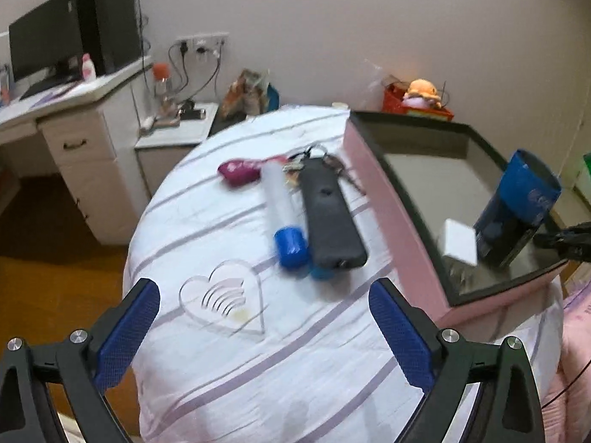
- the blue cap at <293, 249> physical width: 2.5 cm
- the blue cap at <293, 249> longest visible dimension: 3.5 cm
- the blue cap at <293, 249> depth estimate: 20.7 cm
